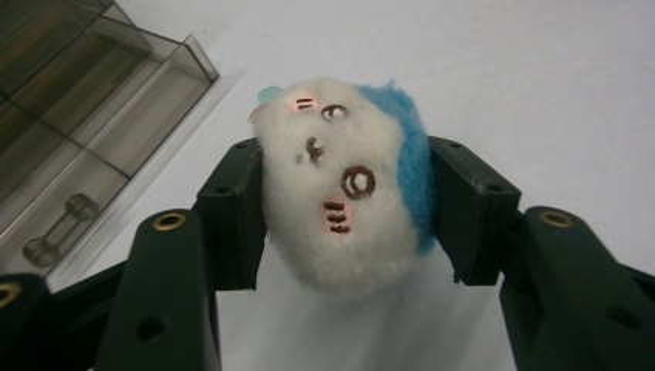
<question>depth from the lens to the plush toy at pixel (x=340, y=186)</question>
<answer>roughly 8.9cm</answer>
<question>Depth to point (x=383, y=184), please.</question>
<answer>roughly 9.0cm</answer>
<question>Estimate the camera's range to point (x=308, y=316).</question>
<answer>roughly 12.4cm</answer>
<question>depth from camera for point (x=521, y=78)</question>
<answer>roughly 15.1cm</answer>
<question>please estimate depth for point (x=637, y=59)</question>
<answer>roughly 14.2cm</answer>
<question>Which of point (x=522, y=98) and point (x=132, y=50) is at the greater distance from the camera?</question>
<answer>point (x=132, y=50)</answer>
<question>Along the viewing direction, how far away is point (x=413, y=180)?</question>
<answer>roughly 9.3cm</answer>
